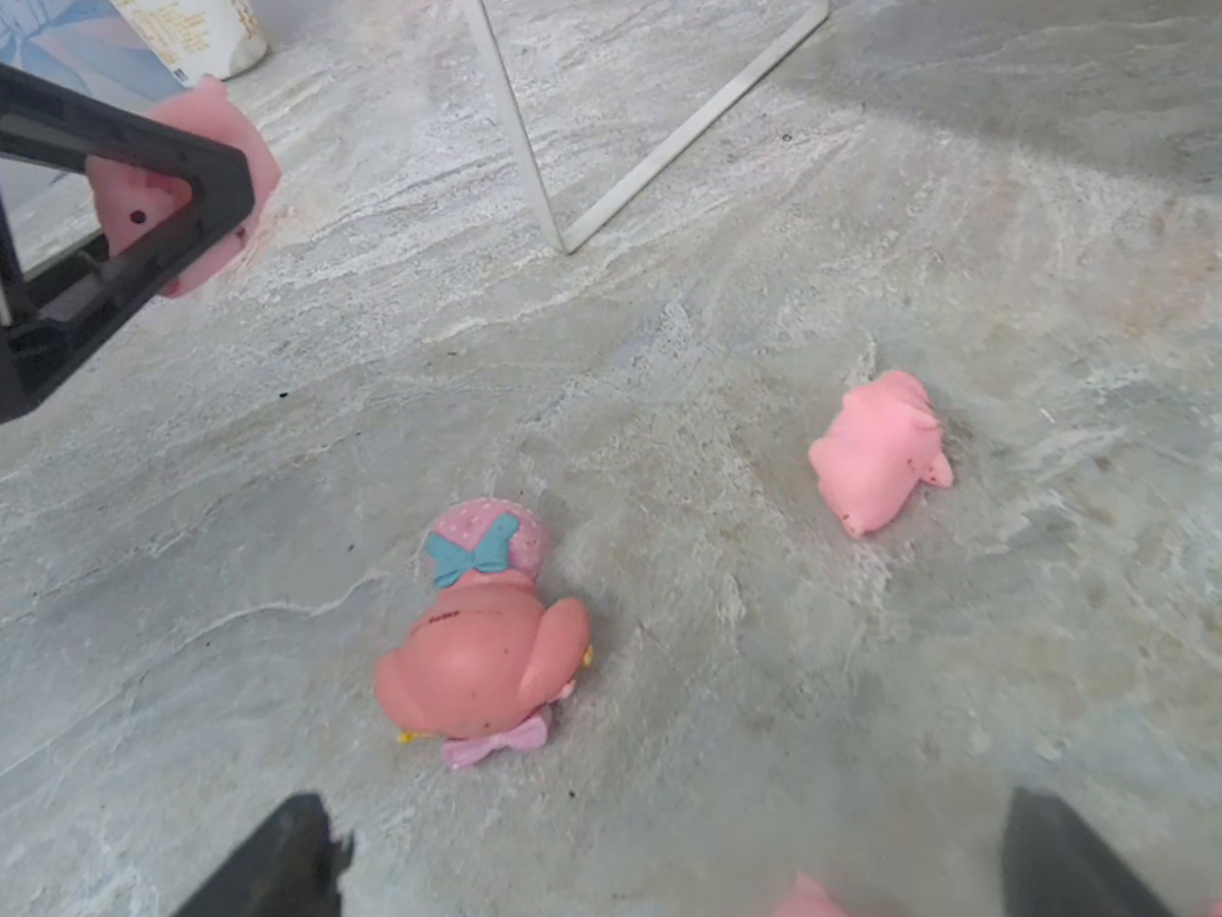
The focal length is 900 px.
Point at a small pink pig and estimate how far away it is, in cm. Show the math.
Location: (877, 451)
Opposite edges: (818, 482), (940, 423)
Size in the image = sqrt((940 - 818)^2 + (482 - 423)^2) = 136 px
Physical size ≈ 3.8 cm
Distance from the camera = focal length * physical size / size in the image = 900 * 3.8 / 136 = 25.1 cm
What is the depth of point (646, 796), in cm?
23.3
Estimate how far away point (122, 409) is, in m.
0.389
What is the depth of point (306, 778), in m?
0.257
